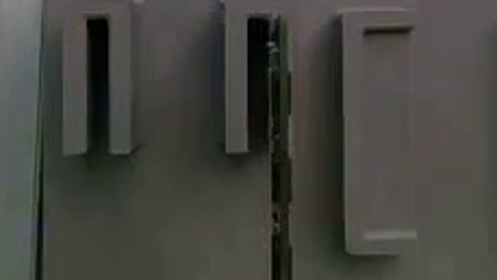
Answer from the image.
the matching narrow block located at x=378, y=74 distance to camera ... 21 cm
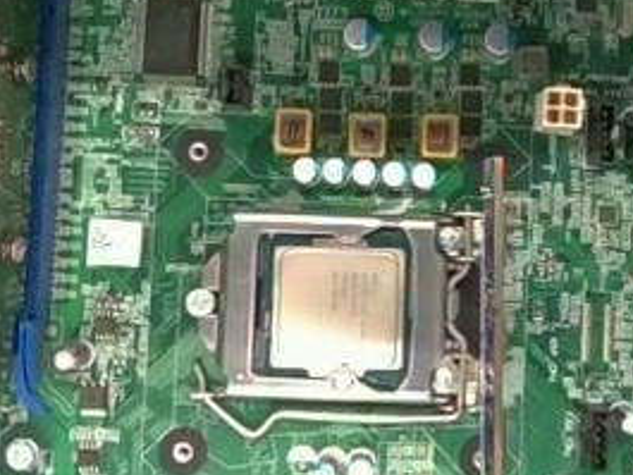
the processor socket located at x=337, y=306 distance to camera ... 24 cm
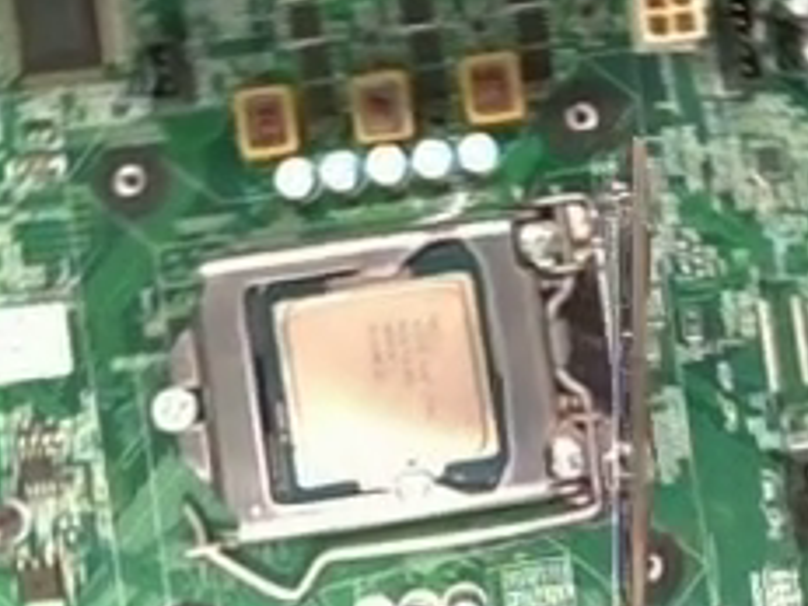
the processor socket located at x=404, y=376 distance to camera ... 22 cm
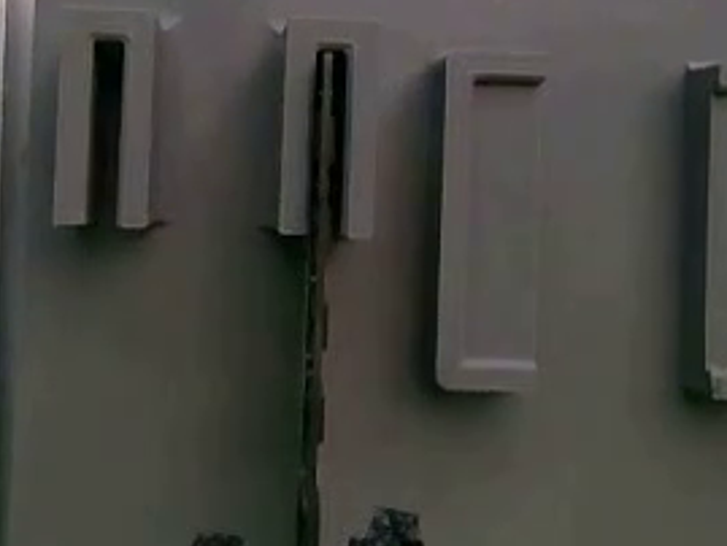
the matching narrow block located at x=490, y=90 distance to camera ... 19 cm
